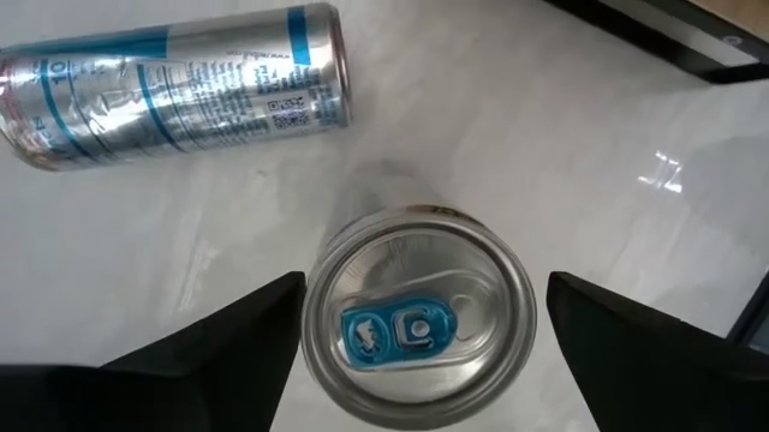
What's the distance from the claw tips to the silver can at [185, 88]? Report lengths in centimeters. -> roughly 11.9cm
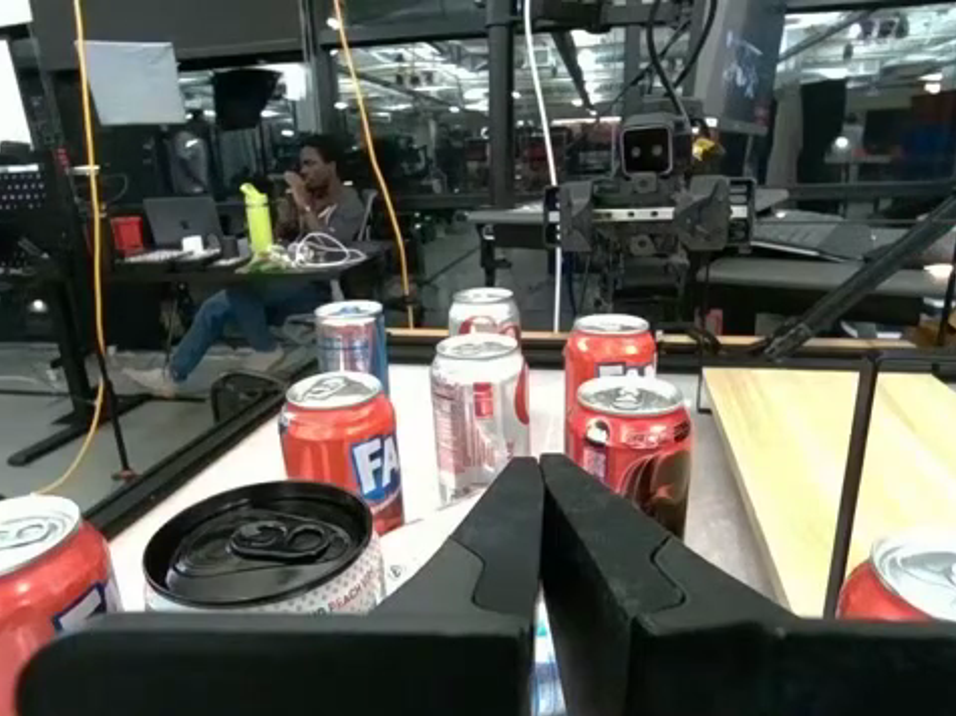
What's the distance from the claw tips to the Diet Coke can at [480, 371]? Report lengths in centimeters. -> roughly 30.1cm
